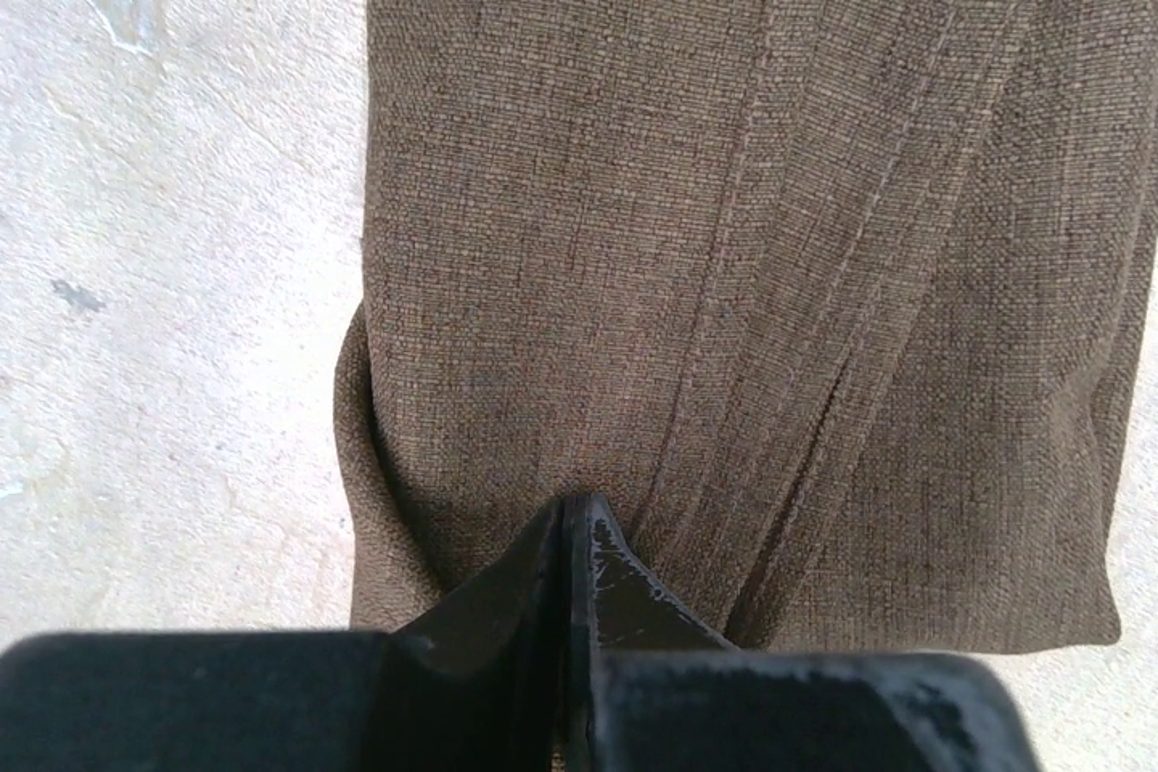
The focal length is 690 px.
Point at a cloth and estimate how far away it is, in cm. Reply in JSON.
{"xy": [759, 225], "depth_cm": 13.2}
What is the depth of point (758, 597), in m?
0.154
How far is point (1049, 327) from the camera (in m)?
0.132
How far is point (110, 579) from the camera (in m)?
0.165
